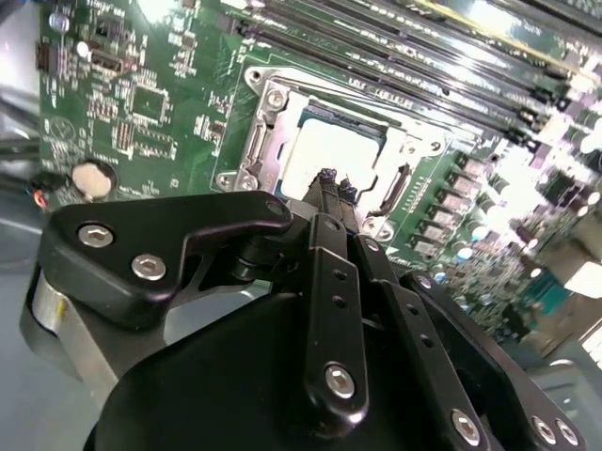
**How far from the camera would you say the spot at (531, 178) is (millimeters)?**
193 mm

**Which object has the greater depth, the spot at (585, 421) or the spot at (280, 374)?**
the spot at (585, 421)

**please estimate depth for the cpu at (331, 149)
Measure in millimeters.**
180 mm

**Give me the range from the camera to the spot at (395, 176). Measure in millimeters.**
189 mm

